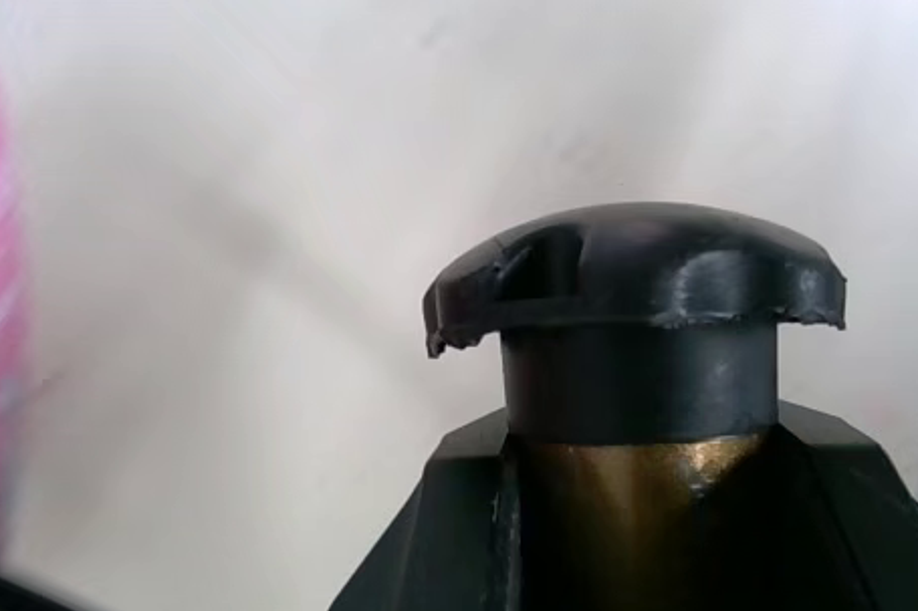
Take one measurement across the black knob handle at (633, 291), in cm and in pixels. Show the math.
True size ~ 2.1 cm
Opposite edges: (629, 205), (642, 442)
Size in the image = sqrt((642 - 629)**2 + (442 - 205)**2) = 237 px
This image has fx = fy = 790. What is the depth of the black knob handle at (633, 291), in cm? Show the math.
Distance = focal length * true size / size in the image = 790 * 2.1 / 237 = 7.0 cm
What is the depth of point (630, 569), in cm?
7.4
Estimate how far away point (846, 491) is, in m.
0.070
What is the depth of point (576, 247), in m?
0.069
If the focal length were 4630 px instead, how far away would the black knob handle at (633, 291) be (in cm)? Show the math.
Distance = focal length * true size / size in the image = 4630 * 2.1 / 237 = 41.0 cm
